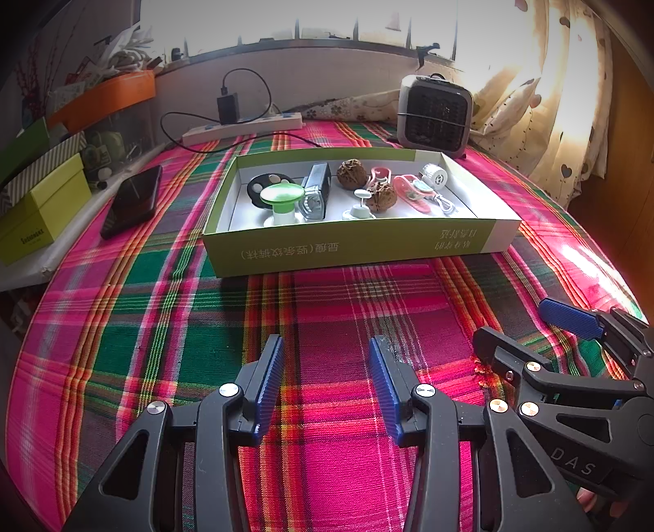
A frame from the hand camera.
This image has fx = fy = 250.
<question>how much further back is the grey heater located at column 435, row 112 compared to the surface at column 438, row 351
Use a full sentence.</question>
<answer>Measured from the camera, the grey heater located at column 435, row 112 sits behind the surface at column 438, row 351 by 0.170 m.</answer>
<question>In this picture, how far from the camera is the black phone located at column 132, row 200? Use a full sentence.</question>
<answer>The black phone located at column 132, row 200 appears at a camera distance of 0.231 m.</answer>
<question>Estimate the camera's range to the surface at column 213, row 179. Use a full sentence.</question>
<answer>The distance between the lens and the surface at column 213, row 179 is 0.273 m.</answer>
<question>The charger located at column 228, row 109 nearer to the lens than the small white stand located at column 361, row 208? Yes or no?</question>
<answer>no</answer>
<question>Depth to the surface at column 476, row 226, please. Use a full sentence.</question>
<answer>The surface at column 476, row 226 appears at a camera distance of 0.156 m.</answer>
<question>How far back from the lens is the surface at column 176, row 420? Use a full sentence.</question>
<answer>The estimated depth of the surface at column 176, row 420 from the camera is 0.062 m.</answer>
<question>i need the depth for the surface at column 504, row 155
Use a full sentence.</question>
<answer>In camera coordinates, the surface at column 504, row 155 has a depth of 0.587 m.</answer>
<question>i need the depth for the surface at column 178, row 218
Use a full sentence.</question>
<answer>Along the camera's viewing axis, the surface at column 178, row 218 is 0.214 m out.</answer>
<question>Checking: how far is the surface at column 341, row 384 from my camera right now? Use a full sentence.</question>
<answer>Along the camera's viewing axis, the surface at column 341, row 384 is 0.114 m out.</answer>
